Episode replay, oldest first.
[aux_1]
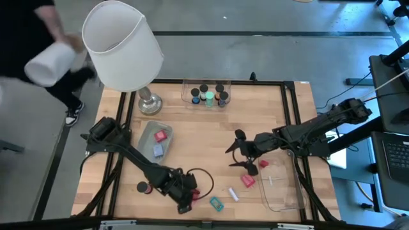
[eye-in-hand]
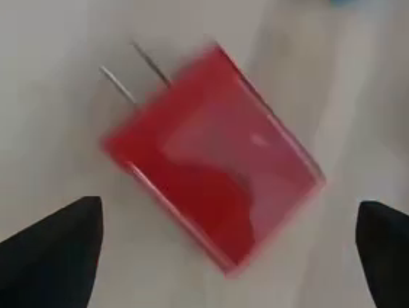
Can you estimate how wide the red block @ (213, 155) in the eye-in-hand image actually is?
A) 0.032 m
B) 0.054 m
B
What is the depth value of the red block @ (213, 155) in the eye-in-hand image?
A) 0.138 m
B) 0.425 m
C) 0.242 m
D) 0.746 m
A
